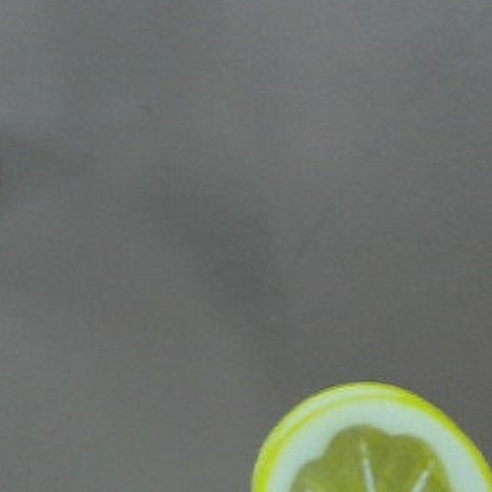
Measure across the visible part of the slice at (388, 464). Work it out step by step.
Real span: about 4.0 cm
Opposite edges: (257, 464), (486, 464)
Span in the image = 486 - 257 = 229 px
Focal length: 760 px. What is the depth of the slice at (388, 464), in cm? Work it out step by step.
Distance = focal length * real span / span in the image = 760 * 4.0 / 229 = 13.3 cm
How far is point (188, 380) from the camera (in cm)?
28.0
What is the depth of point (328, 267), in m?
0.277
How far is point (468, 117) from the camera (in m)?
0.277
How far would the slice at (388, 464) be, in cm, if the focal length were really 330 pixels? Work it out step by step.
Distance = focal length * real span / span in the image = 330 * 4.0 / 229 = 5.8 cm
